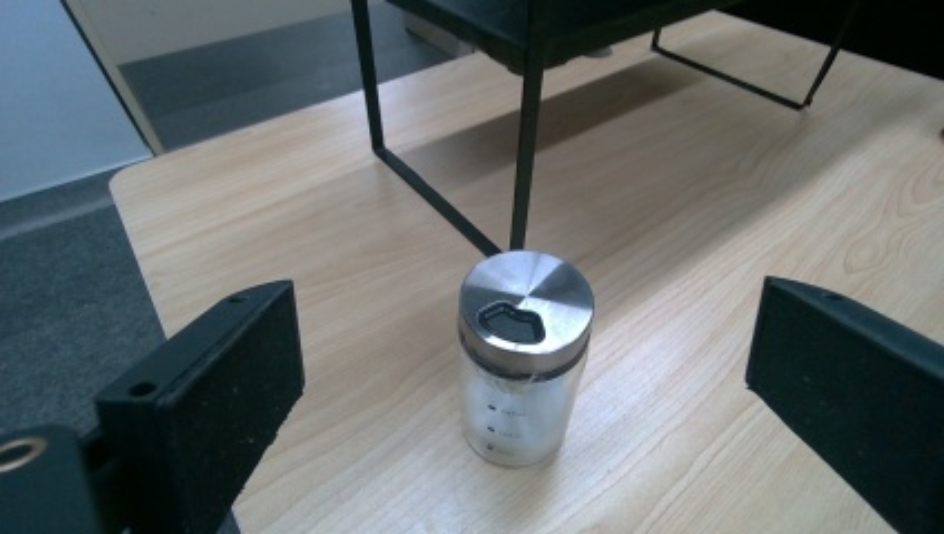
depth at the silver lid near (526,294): 0.26 m.
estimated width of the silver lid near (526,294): 0.07 m.
